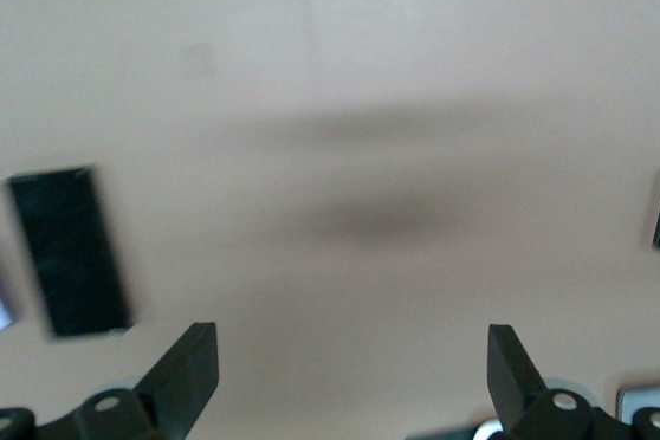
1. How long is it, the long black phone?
15.7 cm.
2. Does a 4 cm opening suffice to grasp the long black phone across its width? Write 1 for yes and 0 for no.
0
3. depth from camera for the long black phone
40.4 cm.
